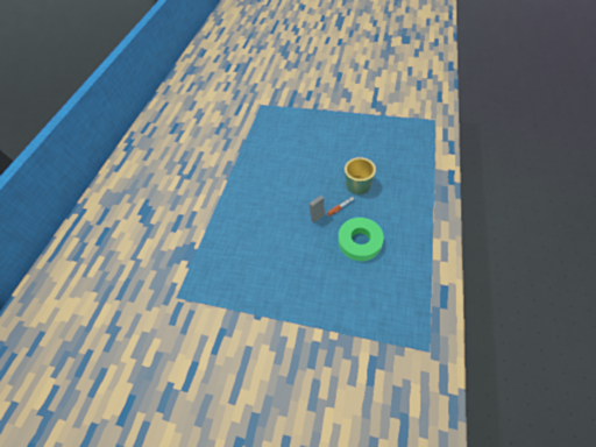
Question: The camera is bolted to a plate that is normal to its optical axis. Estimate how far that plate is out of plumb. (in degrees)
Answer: Approximately 57 degrees.

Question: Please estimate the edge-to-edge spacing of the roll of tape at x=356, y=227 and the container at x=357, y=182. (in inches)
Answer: Approximately 2 inches.

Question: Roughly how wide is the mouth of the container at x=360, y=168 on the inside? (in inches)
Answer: Approximately 2 inches.

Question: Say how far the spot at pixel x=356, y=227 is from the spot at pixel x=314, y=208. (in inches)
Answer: Approximately 3 inches.

